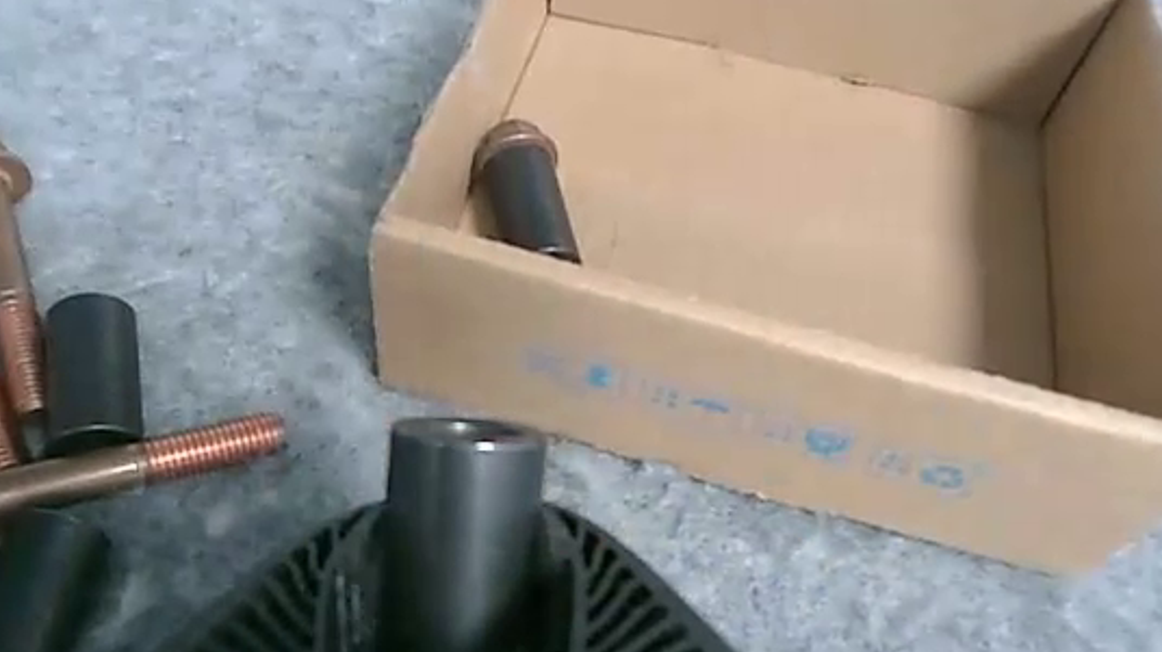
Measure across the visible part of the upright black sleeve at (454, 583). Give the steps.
True size ≈ 2.0 cm
Opposite edges: (372, 580), (541, 587)
Size in the image = sqrt((541 - 372)^2 + (587 - 580)^2) = 169 px
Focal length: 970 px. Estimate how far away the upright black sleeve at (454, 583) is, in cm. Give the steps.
Depth = focal length * true size / size in the image = 970 * 2.0 / 169 = 11.5 cm
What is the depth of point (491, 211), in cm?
23.2
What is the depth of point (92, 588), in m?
0.17
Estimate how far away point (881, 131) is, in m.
0.27
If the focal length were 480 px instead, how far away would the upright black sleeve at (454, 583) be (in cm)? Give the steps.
Depth = focal length * true size / size in the image = 480 * 2.0 / 169 = 5.7 cm
